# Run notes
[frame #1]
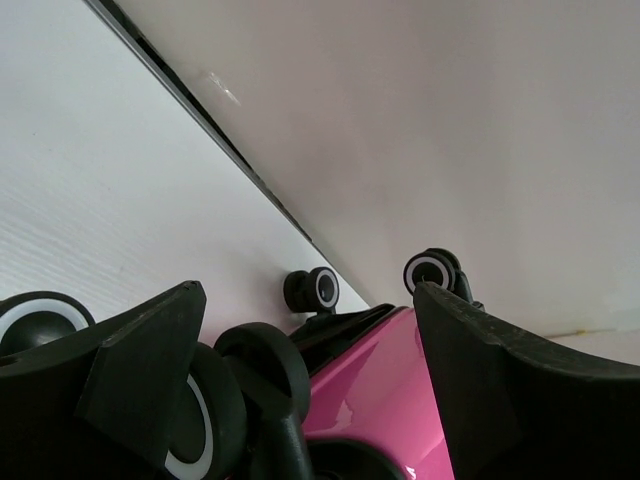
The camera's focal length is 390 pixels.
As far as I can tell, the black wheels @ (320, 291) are 45.5 cm from the camera.
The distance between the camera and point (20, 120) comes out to 24.2 cm.
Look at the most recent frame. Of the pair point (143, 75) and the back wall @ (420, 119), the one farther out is the back wall @ (420, 119).
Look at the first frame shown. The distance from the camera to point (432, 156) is 45.1 cm.
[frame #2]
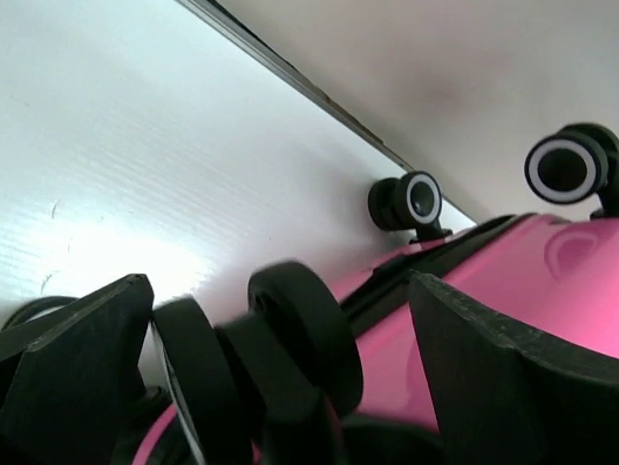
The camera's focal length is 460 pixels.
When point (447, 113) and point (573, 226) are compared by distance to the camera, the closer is point (573, 226).
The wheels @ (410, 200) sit 41.3 cm from the camera.
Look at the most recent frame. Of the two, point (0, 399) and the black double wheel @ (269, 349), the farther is the black double wheel @ (269, 349).
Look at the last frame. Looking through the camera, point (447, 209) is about 54.9 cm away.
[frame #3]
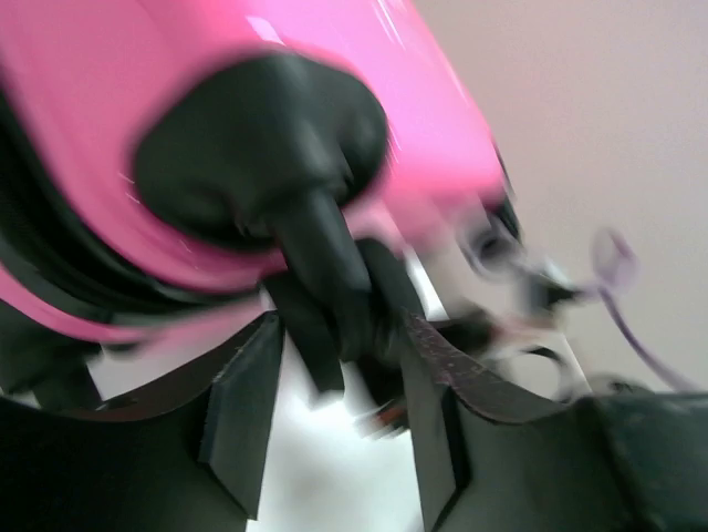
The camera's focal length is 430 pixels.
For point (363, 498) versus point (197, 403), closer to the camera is point (197, 403).
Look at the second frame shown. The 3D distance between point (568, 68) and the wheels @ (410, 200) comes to 15.8 cm.
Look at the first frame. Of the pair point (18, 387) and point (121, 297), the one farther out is point (121, 297).
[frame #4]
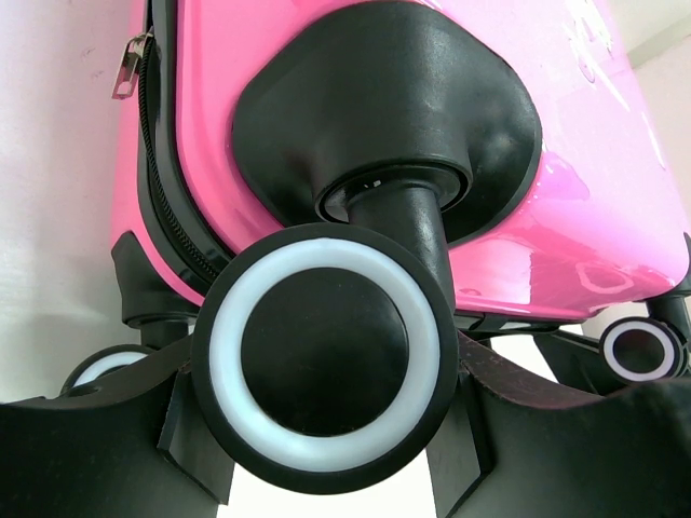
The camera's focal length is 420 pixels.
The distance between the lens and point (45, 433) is 6.5 cm.
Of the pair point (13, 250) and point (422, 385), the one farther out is point (13, 250).
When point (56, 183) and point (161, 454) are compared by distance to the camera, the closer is point (161, 454).
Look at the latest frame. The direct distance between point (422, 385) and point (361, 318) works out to 1.9 cm.
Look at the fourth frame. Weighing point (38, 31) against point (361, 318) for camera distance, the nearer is point (361, 318).
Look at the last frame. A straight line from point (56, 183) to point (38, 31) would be 10.5 cm long.
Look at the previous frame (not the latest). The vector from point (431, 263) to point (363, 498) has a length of 43.6 cm.
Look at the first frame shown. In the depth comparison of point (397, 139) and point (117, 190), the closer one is point (117, 190).
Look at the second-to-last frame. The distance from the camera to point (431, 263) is 74.7 cm.
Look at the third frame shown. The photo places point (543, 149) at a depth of 64.3 cm.
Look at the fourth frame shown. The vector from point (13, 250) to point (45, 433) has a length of 20.8 cm.
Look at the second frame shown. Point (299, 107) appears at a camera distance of 40.3 cm.
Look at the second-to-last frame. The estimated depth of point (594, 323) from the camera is 63.5 cm.
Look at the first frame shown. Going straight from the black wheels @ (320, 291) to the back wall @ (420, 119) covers 21.8 cm.
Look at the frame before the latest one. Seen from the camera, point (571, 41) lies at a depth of 60.2 cm.
